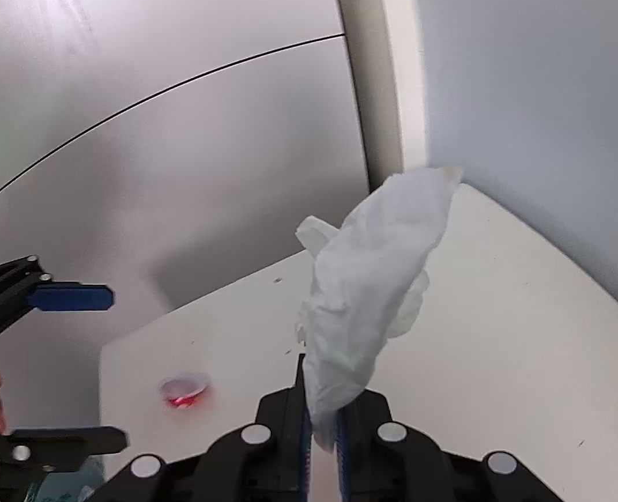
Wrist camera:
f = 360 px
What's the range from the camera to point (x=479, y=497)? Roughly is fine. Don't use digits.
six centimetres
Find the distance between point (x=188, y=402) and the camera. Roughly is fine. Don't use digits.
twenty-six centimetres
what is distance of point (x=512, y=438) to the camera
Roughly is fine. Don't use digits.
eighteen centimetres
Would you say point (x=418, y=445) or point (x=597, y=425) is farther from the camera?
point (x=597, y=425)
